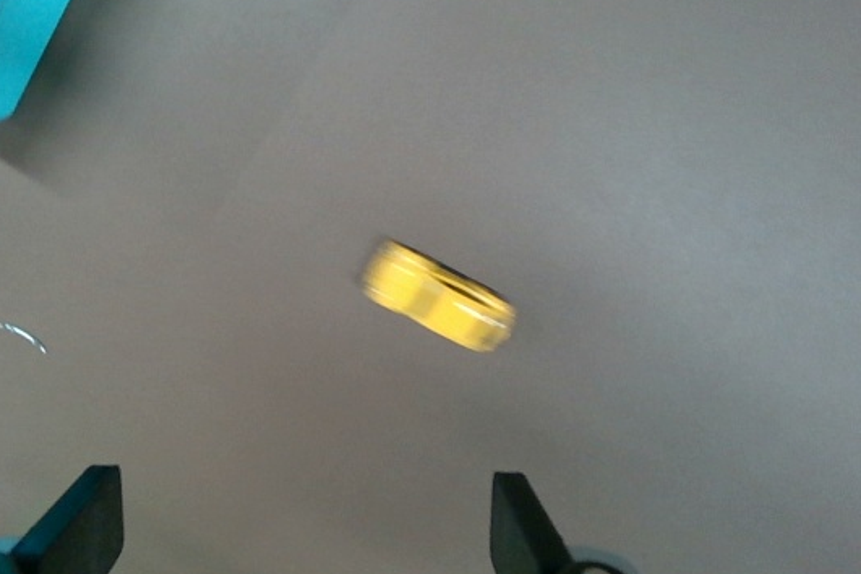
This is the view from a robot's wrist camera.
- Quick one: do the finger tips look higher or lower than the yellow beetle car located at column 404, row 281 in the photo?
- Lower
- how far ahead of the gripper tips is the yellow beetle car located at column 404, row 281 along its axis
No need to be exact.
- About 0.32 metres
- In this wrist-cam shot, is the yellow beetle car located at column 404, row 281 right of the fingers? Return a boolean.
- True
